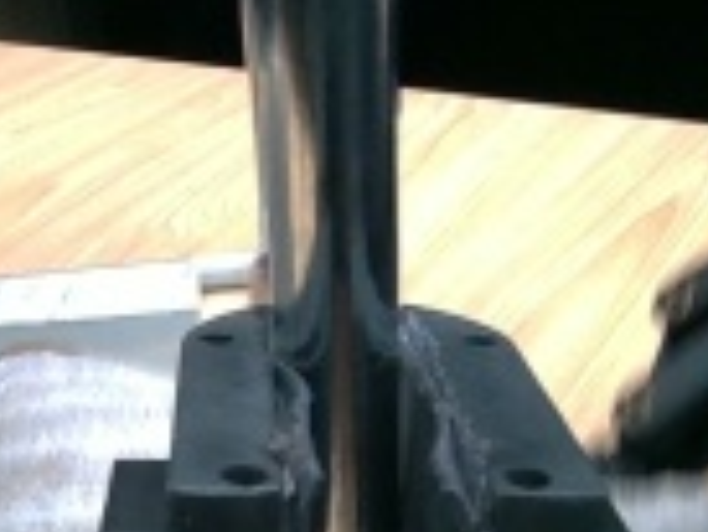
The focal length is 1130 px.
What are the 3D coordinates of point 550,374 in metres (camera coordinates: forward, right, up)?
(0.328, 0.055, -0.032)

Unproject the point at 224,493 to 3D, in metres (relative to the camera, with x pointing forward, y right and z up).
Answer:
(0.076, -0.009, -0.016)

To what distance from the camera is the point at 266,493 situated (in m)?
0.077

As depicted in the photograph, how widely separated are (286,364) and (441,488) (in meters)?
0.017

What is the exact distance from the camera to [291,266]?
3.59 inches

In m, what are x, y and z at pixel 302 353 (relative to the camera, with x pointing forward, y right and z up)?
(0.093, -0.005, -0.007)

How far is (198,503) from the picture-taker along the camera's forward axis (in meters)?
0.076

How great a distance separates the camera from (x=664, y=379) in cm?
18.9

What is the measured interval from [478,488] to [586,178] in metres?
0.387

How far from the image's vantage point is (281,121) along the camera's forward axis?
8.7 centimetres

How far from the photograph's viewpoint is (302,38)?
0.277ft

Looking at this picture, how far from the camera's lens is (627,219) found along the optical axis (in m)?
0.419

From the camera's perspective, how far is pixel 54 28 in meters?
1.461

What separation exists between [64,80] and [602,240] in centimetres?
32.8

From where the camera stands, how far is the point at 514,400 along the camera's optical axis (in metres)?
0.092
